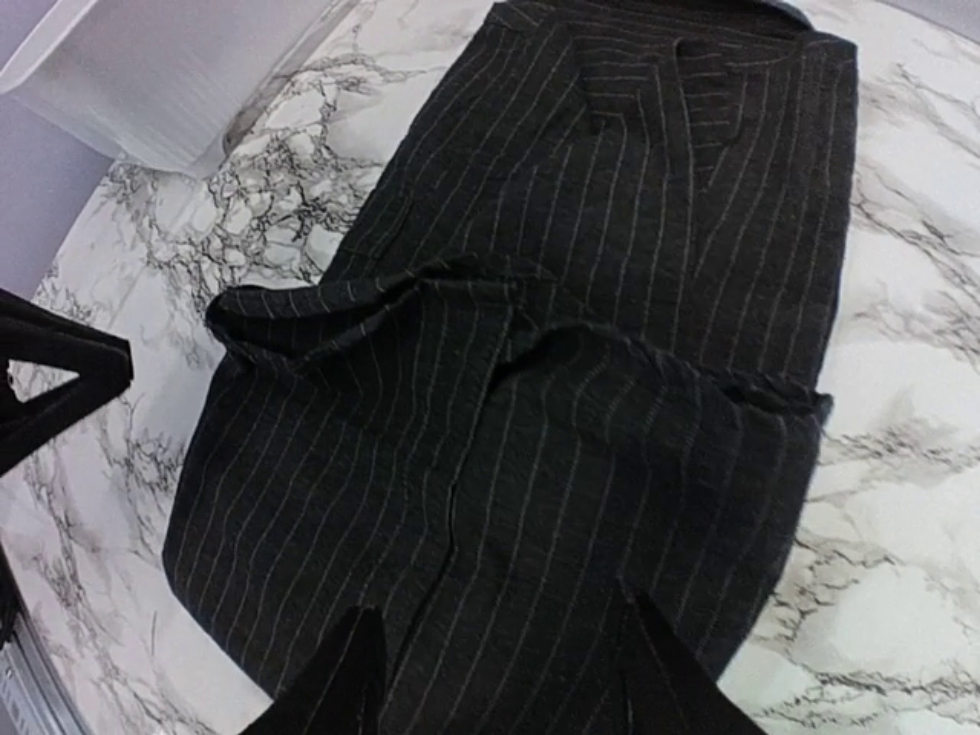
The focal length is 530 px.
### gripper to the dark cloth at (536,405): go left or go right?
Right for the dark cloth at (536,405).

